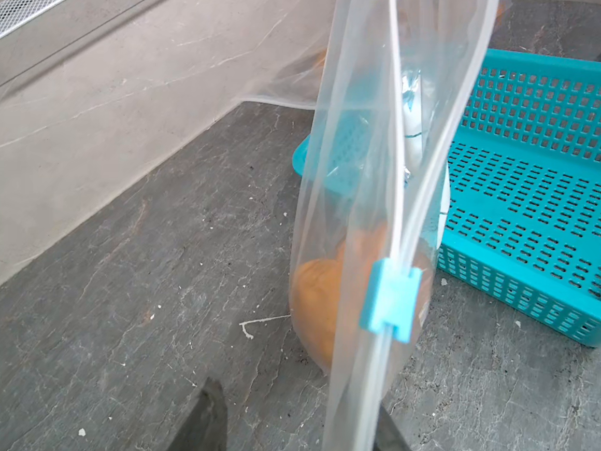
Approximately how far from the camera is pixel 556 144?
425 millimetres

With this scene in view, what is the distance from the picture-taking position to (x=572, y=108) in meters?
0.388

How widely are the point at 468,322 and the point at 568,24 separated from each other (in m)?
0.545

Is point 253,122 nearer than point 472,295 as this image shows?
No

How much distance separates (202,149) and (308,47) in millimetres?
351

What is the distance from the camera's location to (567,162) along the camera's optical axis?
0.422 meters

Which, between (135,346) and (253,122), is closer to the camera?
(135,346)

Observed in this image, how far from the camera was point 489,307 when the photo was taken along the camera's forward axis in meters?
0.357

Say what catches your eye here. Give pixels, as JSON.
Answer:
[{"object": "blue slider", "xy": [390, 305]}]

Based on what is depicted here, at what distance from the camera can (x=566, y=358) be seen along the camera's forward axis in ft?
1.046

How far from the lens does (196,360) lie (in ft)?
1.305

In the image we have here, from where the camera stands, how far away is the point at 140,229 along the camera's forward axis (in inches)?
21.58

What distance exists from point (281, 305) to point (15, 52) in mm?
496

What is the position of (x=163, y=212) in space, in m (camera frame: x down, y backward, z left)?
(-0.021, -0.559, 0.226)

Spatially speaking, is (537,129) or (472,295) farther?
(537,129)

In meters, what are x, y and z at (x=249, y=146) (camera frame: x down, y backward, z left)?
(-0.131, -0.600, 0.090)

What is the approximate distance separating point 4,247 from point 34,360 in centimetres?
22.2

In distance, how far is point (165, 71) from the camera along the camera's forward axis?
603mm
